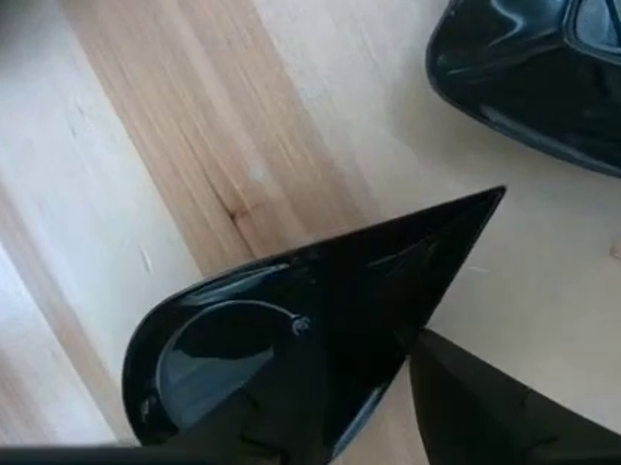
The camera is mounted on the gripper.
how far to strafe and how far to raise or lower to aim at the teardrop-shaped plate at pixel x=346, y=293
0.6 centimetres to the left; 1.7 centimetres up.
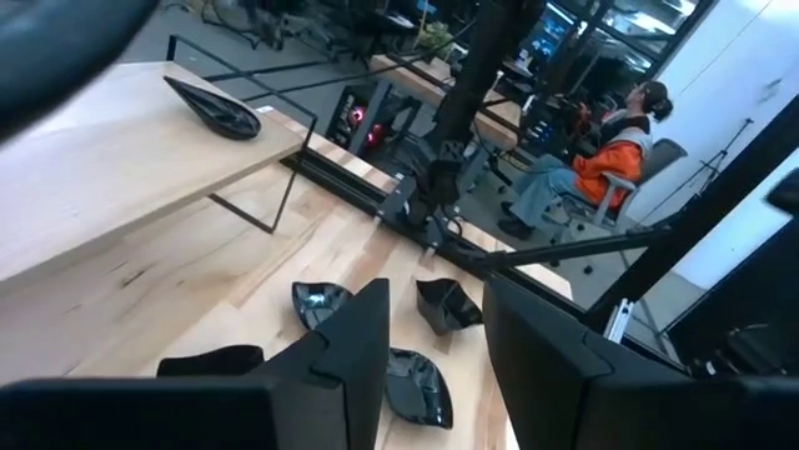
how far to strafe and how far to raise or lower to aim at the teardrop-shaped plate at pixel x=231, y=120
18.4 centimetres to the left; 1.9 centimetres up.
